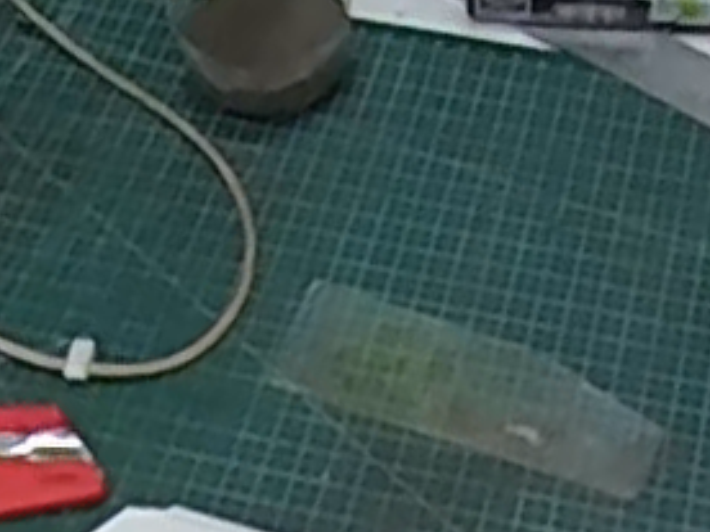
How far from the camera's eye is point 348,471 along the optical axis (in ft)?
1.59

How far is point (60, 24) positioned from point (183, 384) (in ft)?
0.58

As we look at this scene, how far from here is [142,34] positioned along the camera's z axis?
59.8cm

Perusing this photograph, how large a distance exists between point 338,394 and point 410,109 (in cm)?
12.2

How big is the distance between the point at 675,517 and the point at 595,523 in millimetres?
24

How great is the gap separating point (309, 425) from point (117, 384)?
64mm

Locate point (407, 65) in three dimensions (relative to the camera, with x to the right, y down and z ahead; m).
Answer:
(0.020, -0.076, 0.581)

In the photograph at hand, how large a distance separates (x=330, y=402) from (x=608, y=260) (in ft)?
0.35

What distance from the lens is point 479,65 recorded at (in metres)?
0.58

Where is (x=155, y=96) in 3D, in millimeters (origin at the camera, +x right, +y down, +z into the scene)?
(-73, -63, 579)

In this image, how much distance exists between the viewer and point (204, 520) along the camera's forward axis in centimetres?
46.2

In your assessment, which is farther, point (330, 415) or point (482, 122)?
point (482, 122)

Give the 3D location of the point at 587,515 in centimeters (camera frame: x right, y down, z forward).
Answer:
(7.0, 7.5, 46.8)

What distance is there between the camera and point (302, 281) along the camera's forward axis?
1.725 feet

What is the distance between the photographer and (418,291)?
1.707 feet

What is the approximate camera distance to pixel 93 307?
52.6cm

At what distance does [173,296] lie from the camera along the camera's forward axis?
0.53 m

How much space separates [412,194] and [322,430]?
3.83 inches

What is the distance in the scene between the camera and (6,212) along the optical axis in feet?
1.82
